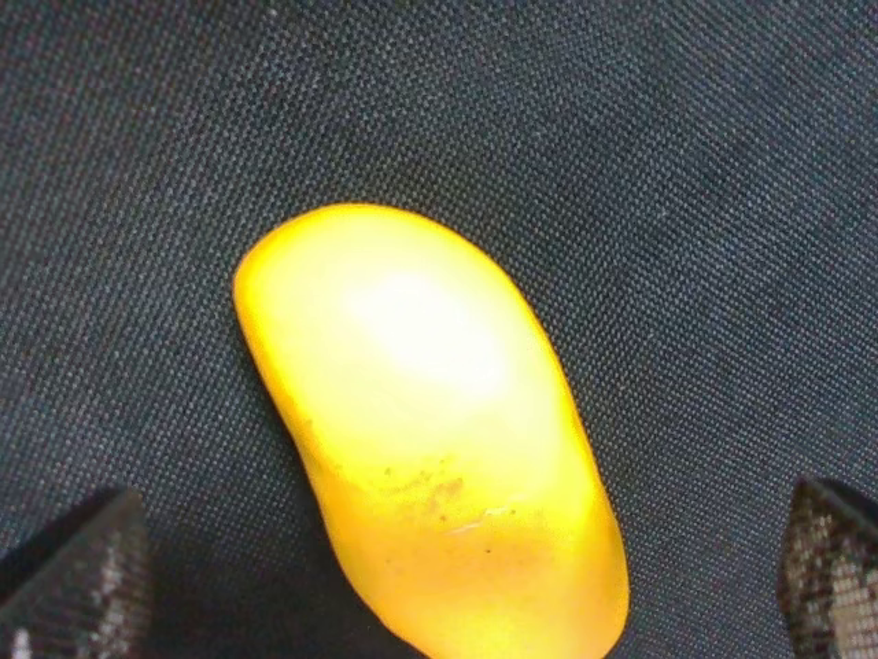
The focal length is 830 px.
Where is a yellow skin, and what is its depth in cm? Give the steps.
Pixel: (406, 363)
Edge pixels: (316, 493), (566, 387)
Size in the image = √((566 - 316)² + (493 - 387)²) = 272 px
Real size ≈ 5.5 cm
Distance from the camera = focal length × real size / size in the image = 830 × 5.5 / 272 = 16.8 cm
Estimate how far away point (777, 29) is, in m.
0.20
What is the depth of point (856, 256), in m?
0.22
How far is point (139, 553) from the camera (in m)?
0.11
